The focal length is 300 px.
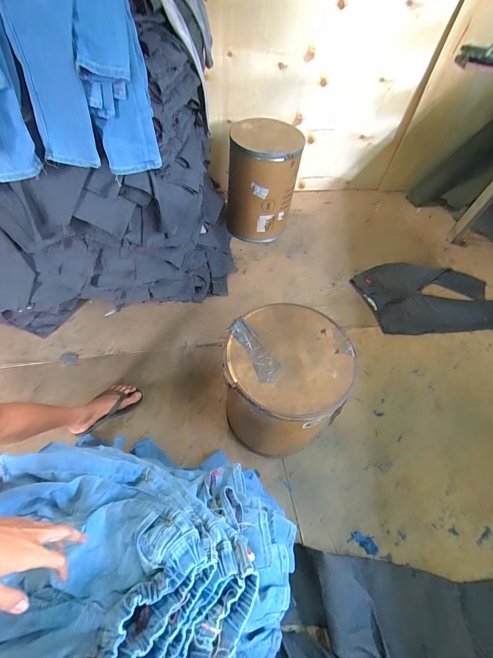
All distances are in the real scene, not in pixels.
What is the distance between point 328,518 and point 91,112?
4.051ft

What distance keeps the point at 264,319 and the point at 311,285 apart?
27.82 inches

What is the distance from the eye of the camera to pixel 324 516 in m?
0.936

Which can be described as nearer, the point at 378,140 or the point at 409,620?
the point at 409,620

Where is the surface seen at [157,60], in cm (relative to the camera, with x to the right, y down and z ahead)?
(-21.1, -63.3, 71.4)

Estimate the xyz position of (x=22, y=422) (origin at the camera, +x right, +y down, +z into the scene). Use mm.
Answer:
(-528, 218, 713)

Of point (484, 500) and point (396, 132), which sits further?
point (396, 132)

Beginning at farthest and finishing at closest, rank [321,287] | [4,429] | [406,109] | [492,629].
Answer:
[406,109] > [321,287] > [492,629] > [4,429]

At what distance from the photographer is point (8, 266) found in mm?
971

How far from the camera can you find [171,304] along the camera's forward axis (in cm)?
135.3

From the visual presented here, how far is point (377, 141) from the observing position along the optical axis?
5.974 feet

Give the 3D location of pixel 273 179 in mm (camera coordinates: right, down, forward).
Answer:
(124, -676, 1378)

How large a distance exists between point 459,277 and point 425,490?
1.116 metres

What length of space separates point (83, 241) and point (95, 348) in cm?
42.2

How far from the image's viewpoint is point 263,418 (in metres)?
0.787

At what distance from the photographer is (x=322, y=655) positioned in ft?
2.404

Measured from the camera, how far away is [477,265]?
164.0 cm

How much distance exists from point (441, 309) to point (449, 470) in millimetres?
739

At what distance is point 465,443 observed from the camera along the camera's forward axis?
1.089 m

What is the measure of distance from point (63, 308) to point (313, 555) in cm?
122.3

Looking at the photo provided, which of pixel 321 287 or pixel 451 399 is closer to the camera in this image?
pixel 451 399

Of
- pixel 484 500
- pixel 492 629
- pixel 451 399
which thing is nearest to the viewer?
pixel 492 629

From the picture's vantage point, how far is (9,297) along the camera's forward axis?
1059 millimetres
